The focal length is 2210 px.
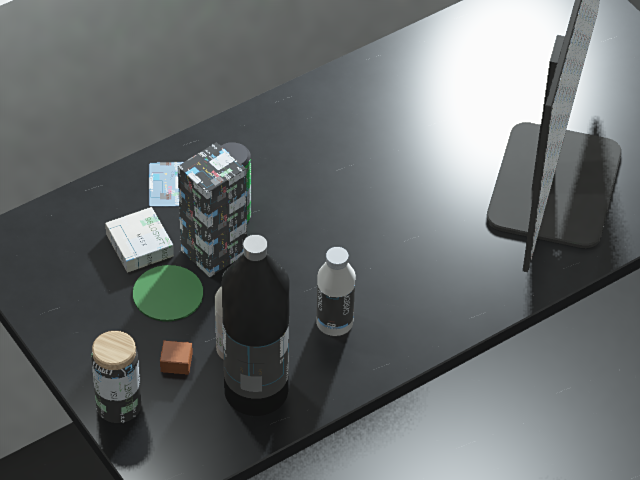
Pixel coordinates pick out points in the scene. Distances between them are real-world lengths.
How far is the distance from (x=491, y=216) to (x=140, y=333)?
0.546 meters

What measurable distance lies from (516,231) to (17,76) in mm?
800

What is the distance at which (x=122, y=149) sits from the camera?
3637 mm

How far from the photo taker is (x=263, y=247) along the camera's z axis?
2790mm

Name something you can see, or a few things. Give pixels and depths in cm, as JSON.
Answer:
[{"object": "block", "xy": [176, 357], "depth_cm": 303.1}, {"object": "bottle", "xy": [255, 330], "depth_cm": 285.9}]

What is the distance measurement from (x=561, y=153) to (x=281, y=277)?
65.4 centimetres

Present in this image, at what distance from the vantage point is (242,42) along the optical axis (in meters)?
3.632

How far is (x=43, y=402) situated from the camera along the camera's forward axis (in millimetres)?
3991

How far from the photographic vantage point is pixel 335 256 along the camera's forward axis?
299.9 centimetres

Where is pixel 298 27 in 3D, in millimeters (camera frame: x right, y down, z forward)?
(-36, -355, 3691)

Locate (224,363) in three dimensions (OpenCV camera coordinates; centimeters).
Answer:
(-12.8, 16.6, 296.4)

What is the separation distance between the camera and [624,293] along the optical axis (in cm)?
430.9

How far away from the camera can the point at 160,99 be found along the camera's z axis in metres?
3.608

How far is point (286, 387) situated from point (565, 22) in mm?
863

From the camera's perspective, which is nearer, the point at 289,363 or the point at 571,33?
the point at 571,33

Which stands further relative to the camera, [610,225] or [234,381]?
[610,225]

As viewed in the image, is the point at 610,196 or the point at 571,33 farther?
the point at 610,196

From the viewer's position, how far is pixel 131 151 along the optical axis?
365.5 cm
